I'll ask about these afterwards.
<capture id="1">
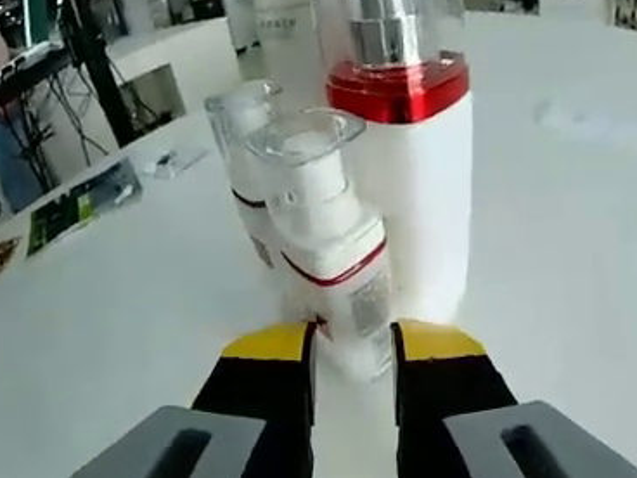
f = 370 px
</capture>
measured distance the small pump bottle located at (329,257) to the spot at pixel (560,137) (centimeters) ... 28.6
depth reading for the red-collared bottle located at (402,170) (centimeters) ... 10.0
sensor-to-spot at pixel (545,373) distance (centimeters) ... 13.8
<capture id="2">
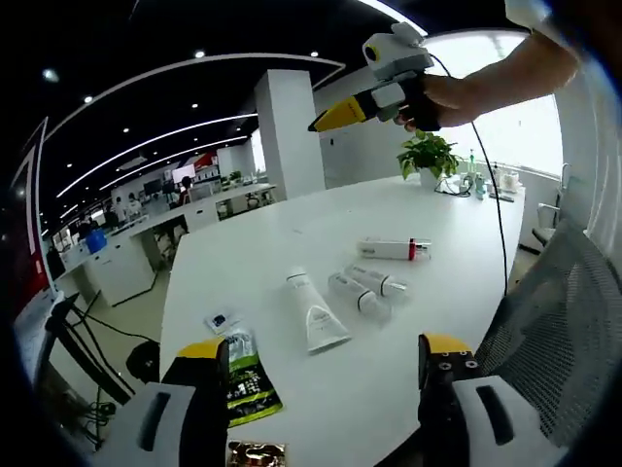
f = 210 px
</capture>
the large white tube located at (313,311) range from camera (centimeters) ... 29.8
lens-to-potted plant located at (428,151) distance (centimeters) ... 97.8
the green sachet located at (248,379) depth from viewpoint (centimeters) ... 20.3
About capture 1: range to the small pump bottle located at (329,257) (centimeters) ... 9.8
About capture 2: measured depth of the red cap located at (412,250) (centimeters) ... 39.3
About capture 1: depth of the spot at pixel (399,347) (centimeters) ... 9.7
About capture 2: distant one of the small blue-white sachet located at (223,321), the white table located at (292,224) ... white table
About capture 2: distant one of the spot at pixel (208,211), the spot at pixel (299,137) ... spot at pixel (299,137)
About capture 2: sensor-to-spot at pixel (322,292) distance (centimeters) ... 35.9
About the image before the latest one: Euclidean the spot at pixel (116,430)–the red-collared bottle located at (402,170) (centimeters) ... 19.6
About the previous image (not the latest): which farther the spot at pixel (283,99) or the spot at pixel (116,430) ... spot at pixel (116,430)
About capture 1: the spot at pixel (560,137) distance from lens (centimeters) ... 26.8
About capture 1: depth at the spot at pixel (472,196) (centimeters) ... 24.1
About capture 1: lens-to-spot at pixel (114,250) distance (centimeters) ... 28.2
